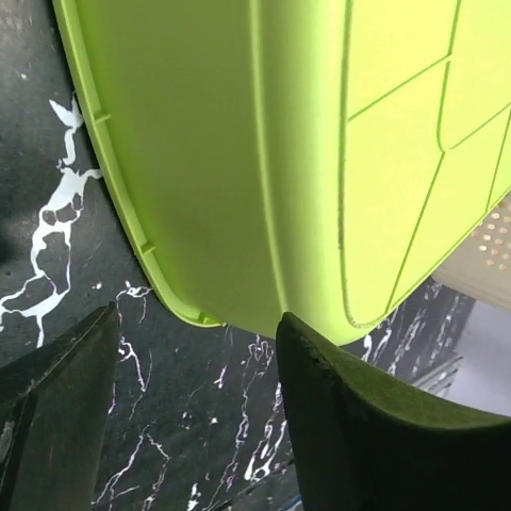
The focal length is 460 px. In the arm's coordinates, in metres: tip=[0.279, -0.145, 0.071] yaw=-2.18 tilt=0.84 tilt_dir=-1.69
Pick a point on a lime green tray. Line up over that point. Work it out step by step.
Lime green tray: pixel (317, 130)
Where the gripper would land: (96, 255)
Gap right in the picture ≈ 0.026 m
Gap up in the picture ≈ 0.059 m
Picture right, in the arm's axes = (cos(yaw), sin(yaw)) = (cos(-2.18), sin(-2.18)) = (-0.572, -0.820)
Picture up, in the arm's axes = (-sin(yaw), cos(yaw)) = (0.820, -0.572)
Move = gap right × picture right + gap up × picture up = 0.026 × (-0.572, -0.820) + 0.059 × (0.820, -0.572) = (0.034, -0.055) m
Goal = tip + move = (0.279, -0.145) + (0.034, -0.055) = (0.313, -0.200) m
Distance to move = √(0.034² + (-0.055)²) = 0.065 m
Already lined up (within 0.02 m)? 0.065 ≥ 0.02, so no
